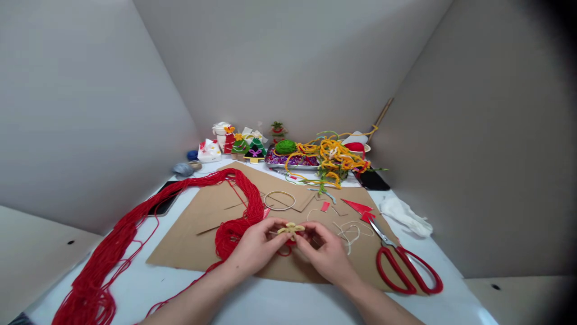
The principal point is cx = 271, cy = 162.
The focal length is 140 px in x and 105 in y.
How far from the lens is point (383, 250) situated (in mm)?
297

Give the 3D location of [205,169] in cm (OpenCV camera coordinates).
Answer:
(-27.0, 3.6, 57.7)

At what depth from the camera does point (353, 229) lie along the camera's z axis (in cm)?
34.2

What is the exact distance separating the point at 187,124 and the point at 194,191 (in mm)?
365

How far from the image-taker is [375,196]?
1.415ft

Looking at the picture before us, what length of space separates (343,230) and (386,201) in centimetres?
19.2

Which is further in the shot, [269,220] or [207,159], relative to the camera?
[207,159]

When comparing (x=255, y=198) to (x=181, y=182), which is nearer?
(x=255, y=198)

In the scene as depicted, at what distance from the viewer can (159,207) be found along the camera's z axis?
16.13 inches

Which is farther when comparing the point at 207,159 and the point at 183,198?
the point at 207,159

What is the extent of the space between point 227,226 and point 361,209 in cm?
35.4

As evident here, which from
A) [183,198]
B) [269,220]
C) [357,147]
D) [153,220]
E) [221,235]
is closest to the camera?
[269,220]

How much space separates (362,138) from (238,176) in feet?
1.817

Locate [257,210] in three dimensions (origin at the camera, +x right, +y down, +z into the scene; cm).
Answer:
(-3.6, 16.9, 37.1)

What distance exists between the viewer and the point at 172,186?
17.66 inches

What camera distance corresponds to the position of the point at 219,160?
0.625 metres

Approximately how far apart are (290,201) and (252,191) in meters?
0.121

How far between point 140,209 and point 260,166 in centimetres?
40.5

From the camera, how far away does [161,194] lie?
42.5cm

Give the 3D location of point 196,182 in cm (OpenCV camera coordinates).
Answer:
(-25.5, 9.1, 47.7)

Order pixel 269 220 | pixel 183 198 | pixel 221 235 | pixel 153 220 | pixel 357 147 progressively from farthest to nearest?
pixel 357 147
pixel 183 198
pixel 153 220
pixel 221 235
pixel 269 220

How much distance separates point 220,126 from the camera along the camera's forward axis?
22.72 inches

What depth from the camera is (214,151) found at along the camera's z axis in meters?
0.608
